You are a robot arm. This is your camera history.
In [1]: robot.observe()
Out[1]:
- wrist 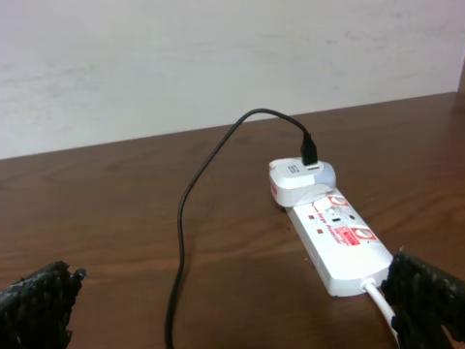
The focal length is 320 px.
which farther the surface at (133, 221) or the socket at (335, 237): the surface at (133, 221)
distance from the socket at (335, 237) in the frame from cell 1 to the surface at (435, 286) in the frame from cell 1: 0.234 m
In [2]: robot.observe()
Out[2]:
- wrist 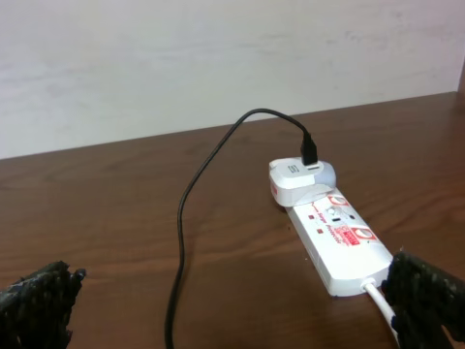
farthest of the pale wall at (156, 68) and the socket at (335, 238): the pale wall
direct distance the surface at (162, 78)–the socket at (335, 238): 0.416 m
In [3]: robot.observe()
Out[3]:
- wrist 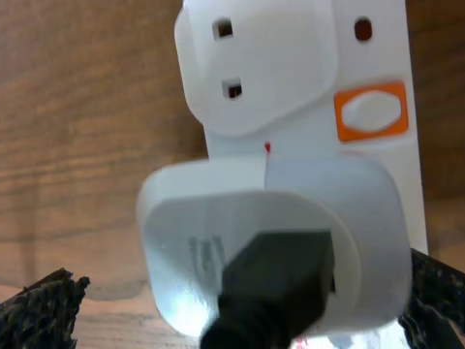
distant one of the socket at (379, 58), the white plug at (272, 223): the socket
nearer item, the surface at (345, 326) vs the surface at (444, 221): the surface at (345, 326)
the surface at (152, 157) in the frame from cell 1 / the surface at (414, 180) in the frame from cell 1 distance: 0.395 m
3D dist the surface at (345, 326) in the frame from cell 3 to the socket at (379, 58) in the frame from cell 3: 0.072 m
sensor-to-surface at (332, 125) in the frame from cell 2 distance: 0.580 m
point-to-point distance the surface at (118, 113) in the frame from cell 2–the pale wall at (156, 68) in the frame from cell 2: 0.114 m
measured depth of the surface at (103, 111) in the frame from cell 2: 0.574 m
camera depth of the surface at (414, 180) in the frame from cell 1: 0.413 m
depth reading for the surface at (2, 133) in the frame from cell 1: 0.562 m
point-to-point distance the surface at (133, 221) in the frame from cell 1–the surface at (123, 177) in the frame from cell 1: 0.119 m
